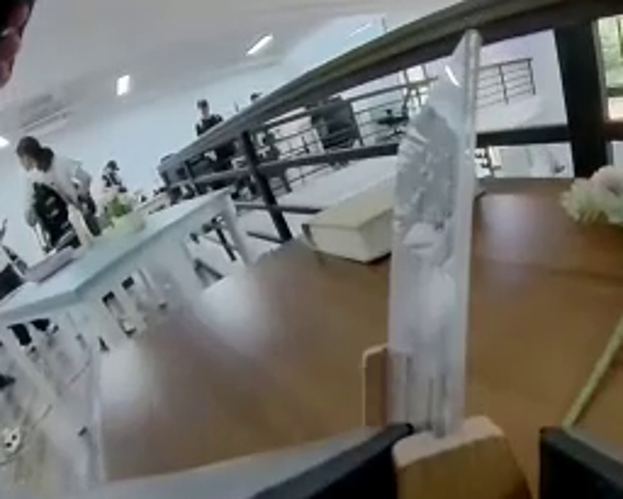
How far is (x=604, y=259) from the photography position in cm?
23.1

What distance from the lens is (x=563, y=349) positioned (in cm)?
18.3

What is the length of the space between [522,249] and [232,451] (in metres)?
0.29

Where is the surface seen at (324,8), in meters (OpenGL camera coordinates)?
(-0.050, 3.140, -4.546)

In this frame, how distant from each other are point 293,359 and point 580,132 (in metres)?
0.48

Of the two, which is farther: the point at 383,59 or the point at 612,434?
the point at 383,59

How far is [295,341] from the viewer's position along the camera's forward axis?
1.155ft

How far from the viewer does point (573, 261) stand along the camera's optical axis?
25.0 cm

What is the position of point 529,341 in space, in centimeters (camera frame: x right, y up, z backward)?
(13.5, -6.3, -20.5)

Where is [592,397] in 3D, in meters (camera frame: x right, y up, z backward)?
(0.137, -0.082, -0.144)

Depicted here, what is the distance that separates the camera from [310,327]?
0.36 metres

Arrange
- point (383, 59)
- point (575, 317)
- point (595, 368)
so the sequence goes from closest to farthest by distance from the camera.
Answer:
point (595, 368) → point (575, 317) → point (383, 59)

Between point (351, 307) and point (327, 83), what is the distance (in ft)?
2.34

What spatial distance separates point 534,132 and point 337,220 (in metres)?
0.35

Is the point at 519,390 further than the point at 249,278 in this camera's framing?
No

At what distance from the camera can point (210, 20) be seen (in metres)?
4.31

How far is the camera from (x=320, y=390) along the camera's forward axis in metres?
0.27

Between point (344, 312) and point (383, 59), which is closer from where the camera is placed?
point (344, 312)

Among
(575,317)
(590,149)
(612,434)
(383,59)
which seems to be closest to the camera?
(612,434)

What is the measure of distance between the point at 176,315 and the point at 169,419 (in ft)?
0.80

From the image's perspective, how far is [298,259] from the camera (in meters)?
0.55

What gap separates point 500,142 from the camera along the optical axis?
56.4cm

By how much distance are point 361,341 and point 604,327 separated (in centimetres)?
19.0
